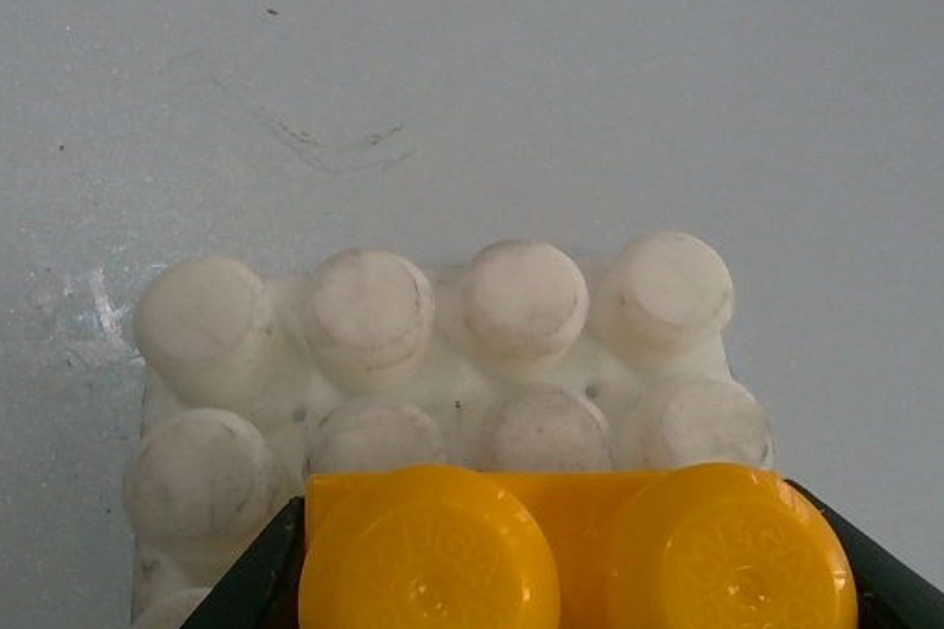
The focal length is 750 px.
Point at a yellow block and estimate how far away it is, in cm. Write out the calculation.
Location: (480, 605)
Edges: (300, 604), (852, 601)
Size in the image = √((852 − 300)² + (604 − 601)²) = 552 px
True size ≈ 5.5 cm
Depth = focal length × true size ÷ size in the image = 750 × 5.5 ÷ 552 = 7.5 cm
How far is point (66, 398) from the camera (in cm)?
15.6
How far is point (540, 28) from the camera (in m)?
0.206
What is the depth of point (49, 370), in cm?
15.9
